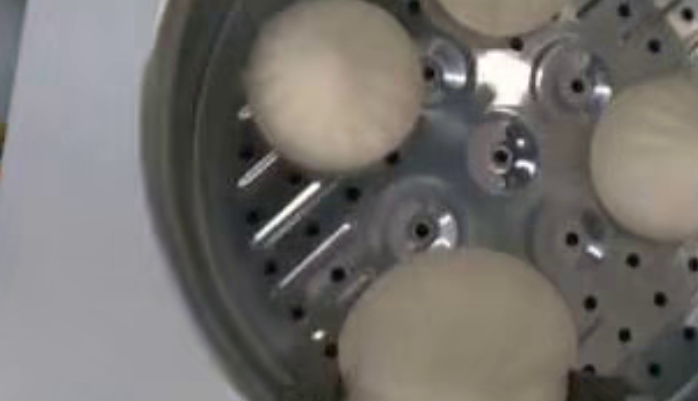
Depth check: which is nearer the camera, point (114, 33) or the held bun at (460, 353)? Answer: held bun at (460, 353)
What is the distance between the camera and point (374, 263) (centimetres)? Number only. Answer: 35.5
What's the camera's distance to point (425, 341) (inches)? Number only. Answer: 9.3
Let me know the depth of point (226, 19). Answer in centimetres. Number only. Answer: 35.9
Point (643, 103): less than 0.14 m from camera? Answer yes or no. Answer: No
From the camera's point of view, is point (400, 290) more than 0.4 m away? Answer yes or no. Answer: No
